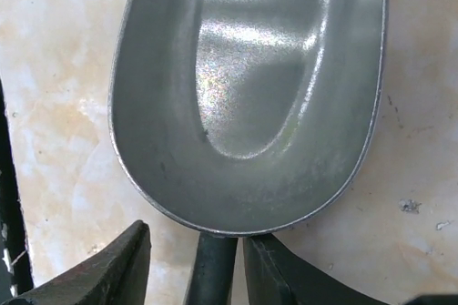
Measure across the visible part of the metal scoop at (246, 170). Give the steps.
True span ≈ 6.9 cm
Edge pixels: (121, 162), (352, 177)
Span in the image = sqrt((352 - 121)^2 + (177 - 162)^2) = 231 px
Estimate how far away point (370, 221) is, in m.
0.158
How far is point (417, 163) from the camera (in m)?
0.152
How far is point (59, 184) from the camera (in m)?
0.171
